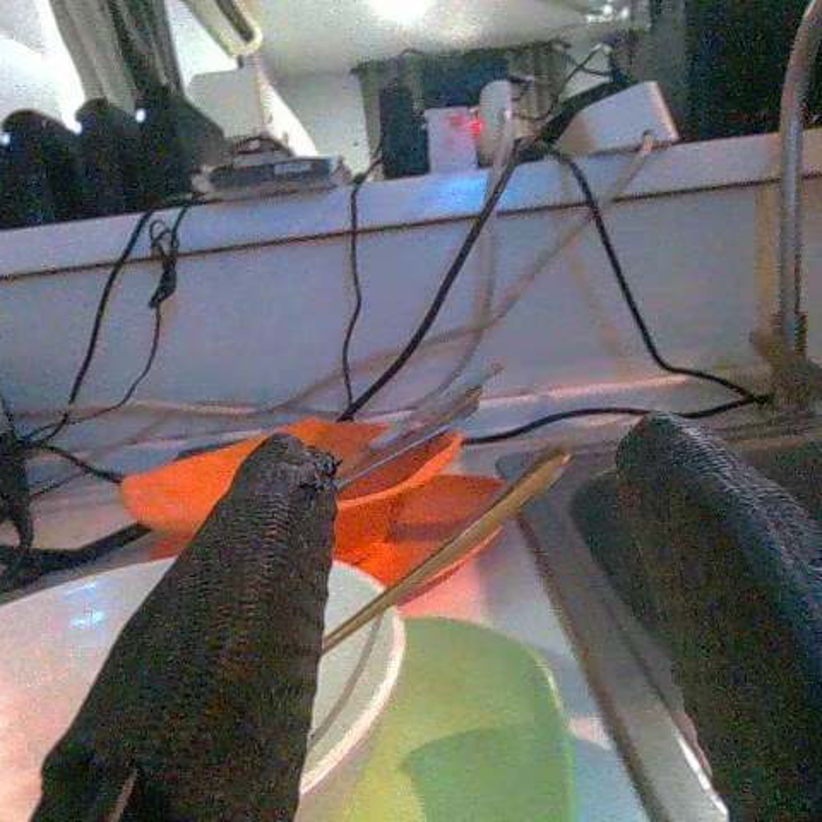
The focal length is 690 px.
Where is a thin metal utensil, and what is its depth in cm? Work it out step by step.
Position in the image: (540, 475)
Endpoints: (343, 641), (565, 452)
Apparent size = √((565 - 343)² + (641 - 452)²) = 292 px
Actual size ≈ 8.8 cm
Distance = focal length × actual size / apparent size = 690 × 8.8 / 292 = 20.8 cm
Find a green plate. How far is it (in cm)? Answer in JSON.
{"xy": [471, 740], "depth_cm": 23.7}
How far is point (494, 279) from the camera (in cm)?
58.1
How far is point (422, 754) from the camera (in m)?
0.237
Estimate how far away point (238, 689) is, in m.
0.063
